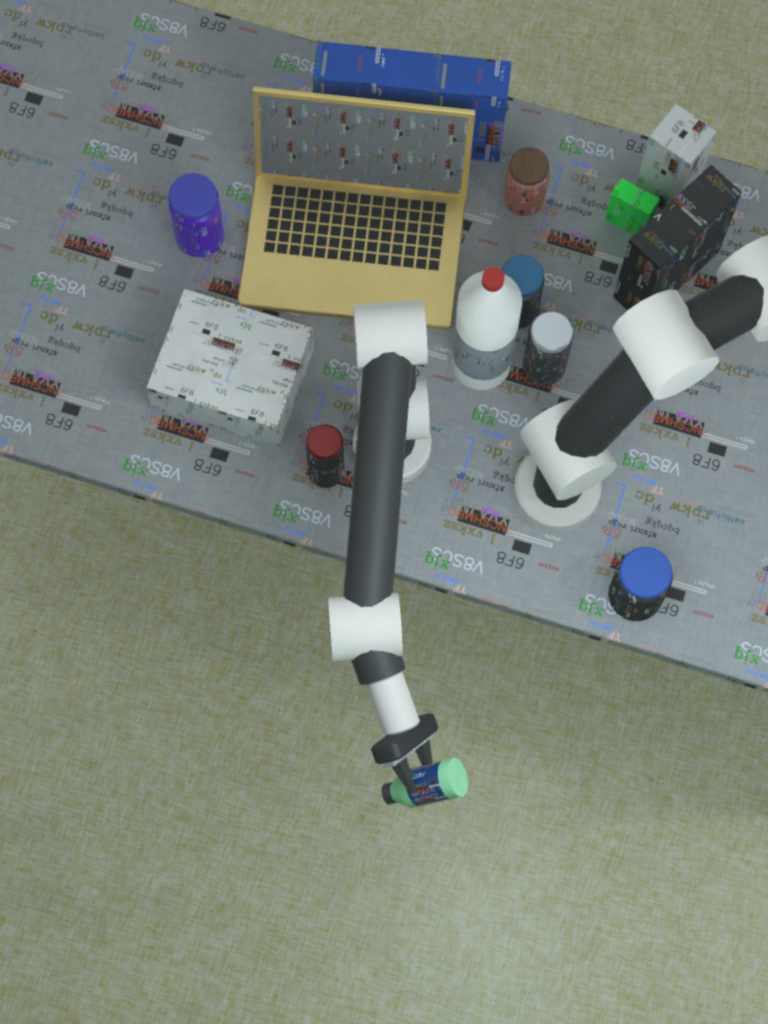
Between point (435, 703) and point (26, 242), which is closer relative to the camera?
point (26, 242)

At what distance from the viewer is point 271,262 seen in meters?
3.153

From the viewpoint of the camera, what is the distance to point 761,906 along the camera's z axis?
365.7cm

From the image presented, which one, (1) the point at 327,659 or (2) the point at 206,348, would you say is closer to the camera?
(2) the point at 206,348

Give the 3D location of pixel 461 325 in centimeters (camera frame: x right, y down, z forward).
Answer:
(10.7, -25.8, 292.7)

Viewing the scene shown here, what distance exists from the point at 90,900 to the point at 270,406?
109.8cm

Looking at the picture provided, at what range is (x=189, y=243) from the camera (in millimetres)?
3117

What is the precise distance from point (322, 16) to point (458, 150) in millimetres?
1188

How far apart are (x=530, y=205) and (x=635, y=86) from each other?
3.534 ft

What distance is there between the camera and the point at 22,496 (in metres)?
3.867

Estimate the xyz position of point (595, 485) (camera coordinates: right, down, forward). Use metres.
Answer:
(0.303, -0.038, 3.029)

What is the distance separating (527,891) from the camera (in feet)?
12.013

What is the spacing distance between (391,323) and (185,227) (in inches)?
16.90

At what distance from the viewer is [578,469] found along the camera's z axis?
282.8 cm

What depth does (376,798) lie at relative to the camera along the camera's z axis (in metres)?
3.707

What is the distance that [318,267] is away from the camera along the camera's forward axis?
3151 mm
